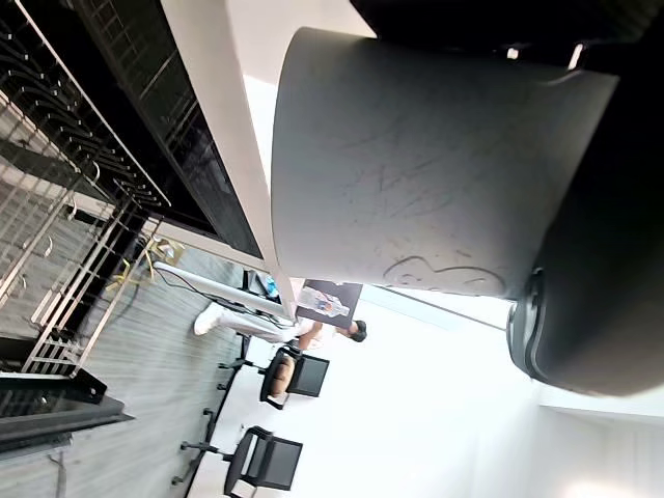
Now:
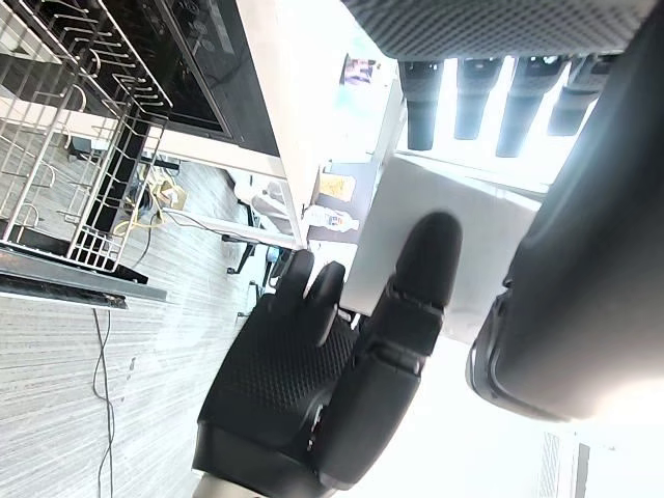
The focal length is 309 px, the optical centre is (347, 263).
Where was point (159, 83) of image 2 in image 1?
[158, 187]
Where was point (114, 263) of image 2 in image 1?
[78, 366]
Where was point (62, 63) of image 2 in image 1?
[58, 167]
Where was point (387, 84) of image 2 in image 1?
hidden
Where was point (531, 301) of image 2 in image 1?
on the gripper
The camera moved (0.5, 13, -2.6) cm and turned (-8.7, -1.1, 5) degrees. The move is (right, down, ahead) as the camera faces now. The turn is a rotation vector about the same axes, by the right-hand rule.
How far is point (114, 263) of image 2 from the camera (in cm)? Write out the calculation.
In image 1: (78, 366)
Lens distortion: small
With the camera's turn undone = (78, 366) rotated by (8.7, 1.1, -5) degrees = (107, 336)
Parallax in y = 336 − 263 = 73 px
Pixels from centre = 336 − 263 = 73 px
Depth = (focal length × move down − pixels from centre × move ahead) / parallax = (309 × 13 − 73 × (-2.6)) / 73 = (4017 − (-189.8)) / 73 = 4206.8 / 73 = 57.6 cm
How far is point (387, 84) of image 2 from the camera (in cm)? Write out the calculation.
In image 1: hidden, so can't triangulate
Estimated depth ≈ 91.8 cm
